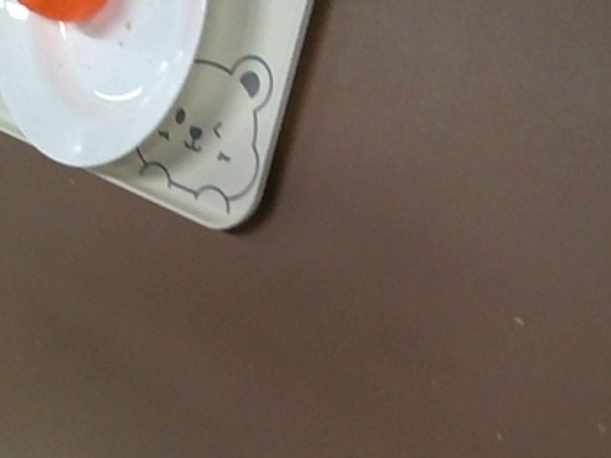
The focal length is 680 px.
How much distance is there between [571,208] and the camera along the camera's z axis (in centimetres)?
33.5

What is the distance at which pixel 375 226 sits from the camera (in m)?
0.40

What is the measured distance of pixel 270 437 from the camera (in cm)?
44.0

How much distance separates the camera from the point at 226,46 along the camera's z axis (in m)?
0.45

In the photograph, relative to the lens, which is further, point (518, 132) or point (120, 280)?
point (120, 280)

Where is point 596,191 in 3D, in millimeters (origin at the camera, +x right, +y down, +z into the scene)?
(140, -18, 329)

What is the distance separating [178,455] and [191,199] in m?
0.18

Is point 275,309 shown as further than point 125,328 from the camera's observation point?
No

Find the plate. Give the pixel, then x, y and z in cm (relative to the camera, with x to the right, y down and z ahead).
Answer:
(134, 44), at (-12.1, -13.0, 49.4)

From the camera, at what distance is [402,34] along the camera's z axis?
385 millimetres

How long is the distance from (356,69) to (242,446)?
25.5 centimetres

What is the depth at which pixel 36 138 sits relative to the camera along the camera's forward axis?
0.55 metres

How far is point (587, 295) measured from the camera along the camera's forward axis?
33.2 centimetres

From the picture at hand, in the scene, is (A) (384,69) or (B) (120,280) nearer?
(A) (384,69)

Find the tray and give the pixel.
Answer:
(273, 51)

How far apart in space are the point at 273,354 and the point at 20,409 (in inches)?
11.36

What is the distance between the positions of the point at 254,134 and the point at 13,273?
0.936ft

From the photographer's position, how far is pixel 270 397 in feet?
1.44

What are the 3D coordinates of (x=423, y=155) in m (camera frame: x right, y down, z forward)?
(0.065, -0.040, 0.379)
